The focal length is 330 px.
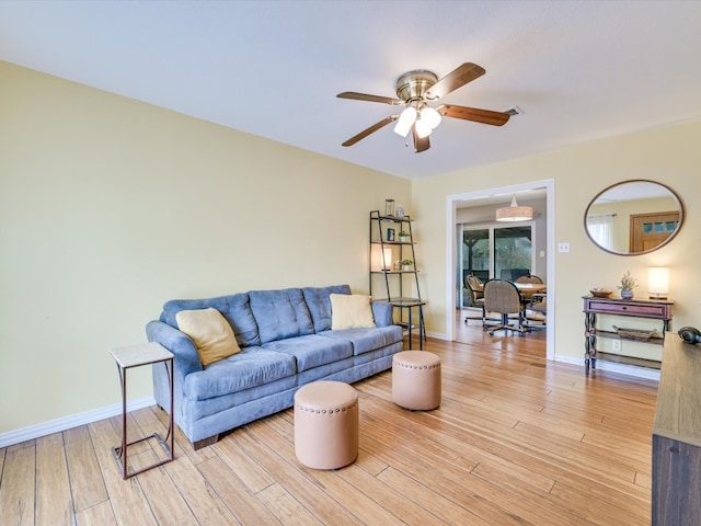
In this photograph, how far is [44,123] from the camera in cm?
229

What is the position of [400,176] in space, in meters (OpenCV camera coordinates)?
(0.79, -1.36, 5.14)

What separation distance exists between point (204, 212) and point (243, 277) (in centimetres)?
74

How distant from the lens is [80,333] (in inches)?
95.2

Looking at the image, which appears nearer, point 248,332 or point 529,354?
point 248,332

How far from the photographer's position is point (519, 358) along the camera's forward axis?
13.2 feet

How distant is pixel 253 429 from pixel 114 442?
90cm

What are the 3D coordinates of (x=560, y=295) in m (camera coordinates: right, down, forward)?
(2.50, 0.38, 3.88)

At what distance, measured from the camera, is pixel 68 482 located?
1.79 meters

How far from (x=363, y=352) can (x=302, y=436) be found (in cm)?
136

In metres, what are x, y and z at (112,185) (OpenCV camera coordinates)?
(-1.87, -0.61, 2.55)

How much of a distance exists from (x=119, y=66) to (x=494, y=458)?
351 centimetres

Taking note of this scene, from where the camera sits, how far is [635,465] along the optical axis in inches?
75.4

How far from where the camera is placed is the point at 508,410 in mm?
2633

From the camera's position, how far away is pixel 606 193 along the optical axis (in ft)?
11.7

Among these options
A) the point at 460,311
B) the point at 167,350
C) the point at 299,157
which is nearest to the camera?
the point at 167,350

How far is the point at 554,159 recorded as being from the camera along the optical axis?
391cm

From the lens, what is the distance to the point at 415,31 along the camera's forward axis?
184 cm

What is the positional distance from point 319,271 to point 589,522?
124 inches

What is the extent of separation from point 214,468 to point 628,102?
4059 millimetres

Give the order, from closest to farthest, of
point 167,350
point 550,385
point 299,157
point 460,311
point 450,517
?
point 450,517, point 167,350, point 550,385, point 299,157, point 460,311

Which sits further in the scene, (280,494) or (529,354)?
(529,354)

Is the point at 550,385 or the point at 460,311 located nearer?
the point at 550,385
